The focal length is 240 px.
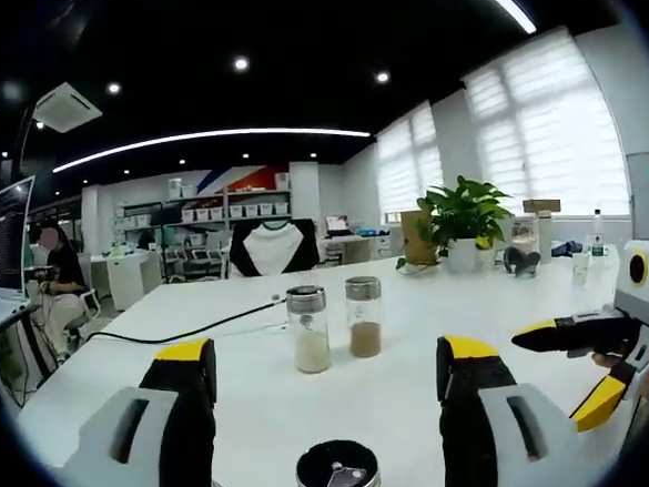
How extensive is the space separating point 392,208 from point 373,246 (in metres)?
1.186

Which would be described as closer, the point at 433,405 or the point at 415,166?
the point at 433,405

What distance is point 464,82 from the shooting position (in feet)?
6.434

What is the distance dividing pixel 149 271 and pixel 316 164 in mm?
4269

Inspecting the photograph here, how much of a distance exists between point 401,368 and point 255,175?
5.405 metres

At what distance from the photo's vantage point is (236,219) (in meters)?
4.692

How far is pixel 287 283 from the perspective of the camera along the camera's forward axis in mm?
891

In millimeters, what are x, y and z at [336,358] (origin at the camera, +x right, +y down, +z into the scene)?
(19, 184, 340)

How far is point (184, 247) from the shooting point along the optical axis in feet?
13.777

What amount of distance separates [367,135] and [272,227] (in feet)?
11.349

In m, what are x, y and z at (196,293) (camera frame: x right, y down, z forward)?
(-0.466, 0.184, 0.752)

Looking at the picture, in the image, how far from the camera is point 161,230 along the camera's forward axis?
2916 millimetres

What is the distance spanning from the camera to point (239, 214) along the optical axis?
4.715 m

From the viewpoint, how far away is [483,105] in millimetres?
1834

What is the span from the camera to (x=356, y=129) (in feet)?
14.021

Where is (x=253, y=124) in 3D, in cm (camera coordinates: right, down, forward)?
(-130.3, -215.3, 373.6)

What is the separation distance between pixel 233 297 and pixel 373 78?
3.238 m

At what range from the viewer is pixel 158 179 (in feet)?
14.135

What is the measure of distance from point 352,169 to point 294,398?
5394mm

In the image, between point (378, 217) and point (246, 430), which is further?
point (378, 217)

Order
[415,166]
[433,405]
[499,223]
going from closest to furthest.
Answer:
[433,405], [499,223], [415,166]

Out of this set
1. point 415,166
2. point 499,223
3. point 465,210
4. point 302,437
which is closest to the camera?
point 302,437

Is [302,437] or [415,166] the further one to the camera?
[415,166]
